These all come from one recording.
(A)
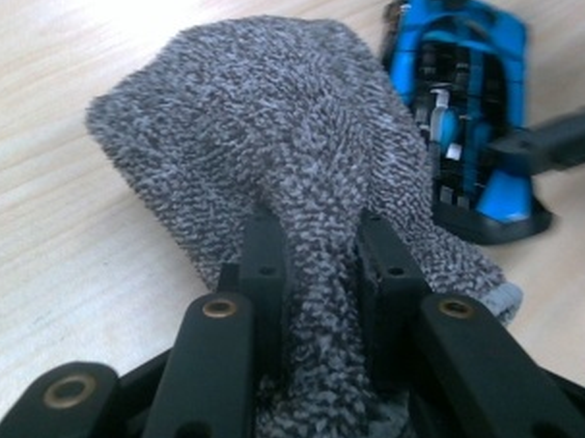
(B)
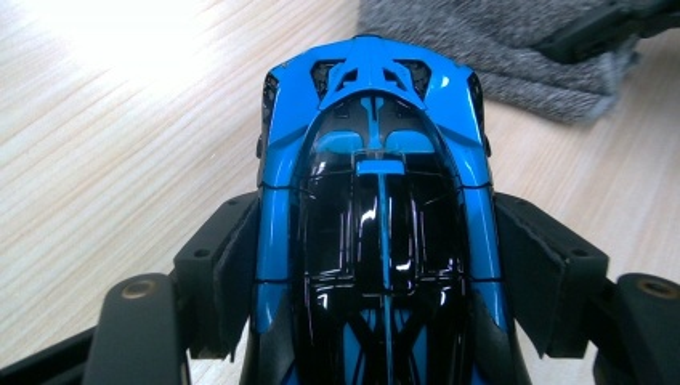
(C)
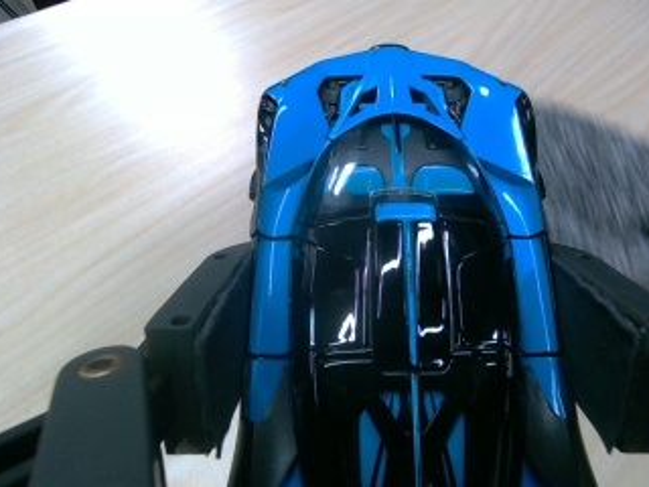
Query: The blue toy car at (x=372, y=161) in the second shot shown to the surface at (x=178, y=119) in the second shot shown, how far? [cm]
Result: About 13.6 cm
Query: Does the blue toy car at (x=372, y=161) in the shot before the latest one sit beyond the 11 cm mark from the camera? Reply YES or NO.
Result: NO
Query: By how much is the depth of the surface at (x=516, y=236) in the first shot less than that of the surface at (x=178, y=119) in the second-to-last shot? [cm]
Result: 2.6 cm
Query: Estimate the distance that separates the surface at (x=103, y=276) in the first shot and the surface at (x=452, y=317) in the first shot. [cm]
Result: About 13.1 cm
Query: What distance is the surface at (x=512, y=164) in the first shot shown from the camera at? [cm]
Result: About 15.4 cm
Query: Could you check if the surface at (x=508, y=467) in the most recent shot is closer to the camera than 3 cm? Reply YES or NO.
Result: NO
